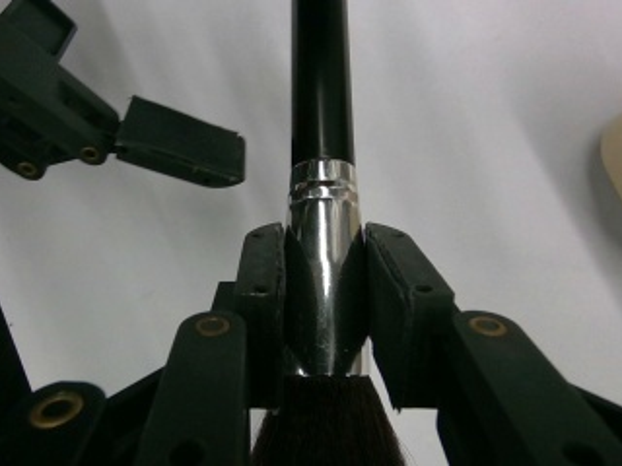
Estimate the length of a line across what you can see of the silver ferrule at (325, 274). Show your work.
Actual size ≈ 4.1 cm
Edge pixels: (325, 160), (325, 373)
Size in the image = 373 - 160 = 213 px
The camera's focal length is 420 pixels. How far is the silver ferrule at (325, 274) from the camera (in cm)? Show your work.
Distance from the camera = focal length * actual size / size in the image = 420 * 4.1 / 213 = 8.1 cm
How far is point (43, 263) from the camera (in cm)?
20.8
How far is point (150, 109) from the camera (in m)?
0.134
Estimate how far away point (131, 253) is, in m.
0.207
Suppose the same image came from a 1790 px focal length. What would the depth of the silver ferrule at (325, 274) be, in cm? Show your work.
Distance from the camera = focal length * actual size / size in the image = 1790 * 4.1 / 213 = 34.5 cm
